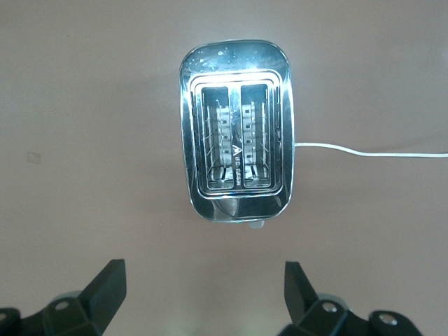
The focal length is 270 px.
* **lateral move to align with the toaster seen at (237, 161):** right by 2.8 centimeters
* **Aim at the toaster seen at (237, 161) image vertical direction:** up
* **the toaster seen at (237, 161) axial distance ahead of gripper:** 22.0 centimeters
